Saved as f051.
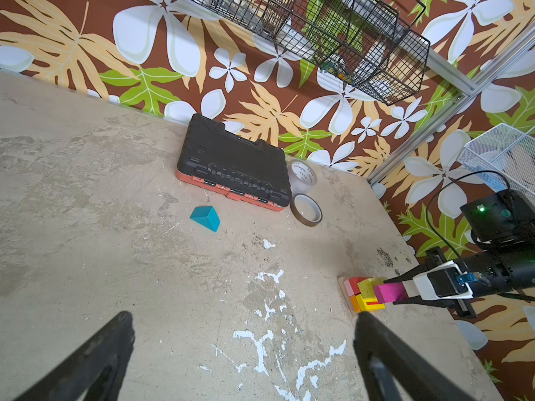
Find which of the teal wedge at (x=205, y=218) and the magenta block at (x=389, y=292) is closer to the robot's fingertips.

Closer one's the teal wedge.

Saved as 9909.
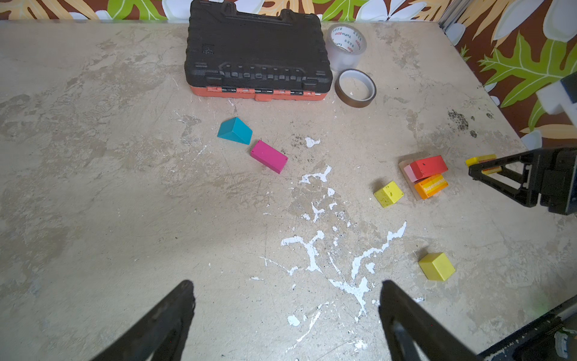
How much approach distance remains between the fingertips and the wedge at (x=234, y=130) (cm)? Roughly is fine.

About 28 centimeters along the axis.

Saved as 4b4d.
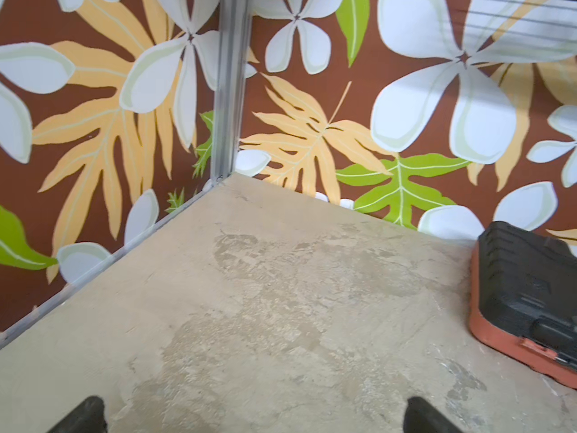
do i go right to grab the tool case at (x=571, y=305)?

yes

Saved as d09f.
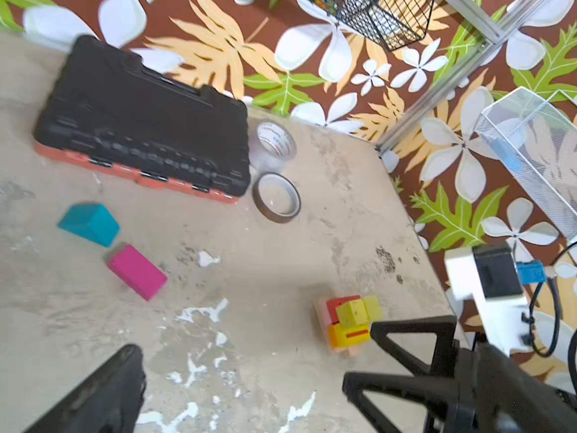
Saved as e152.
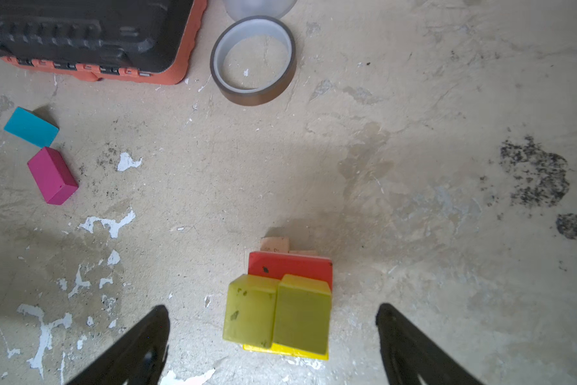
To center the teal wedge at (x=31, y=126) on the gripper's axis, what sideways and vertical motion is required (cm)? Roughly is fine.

Move 28 centimeters to the left and 4 centimeters up to align with the teal wedge at (x=31, y=126).

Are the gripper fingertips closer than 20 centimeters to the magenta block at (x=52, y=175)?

no

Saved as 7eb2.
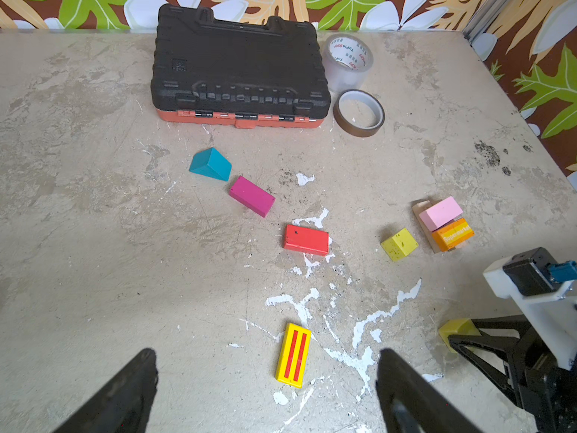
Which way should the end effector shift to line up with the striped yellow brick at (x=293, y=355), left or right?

Right, judging by the image.

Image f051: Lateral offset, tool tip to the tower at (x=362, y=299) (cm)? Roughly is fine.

About 24 centimeters to the right.

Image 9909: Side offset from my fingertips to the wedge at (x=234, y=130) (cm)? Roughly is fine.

Something like 8 centimeters to the left.

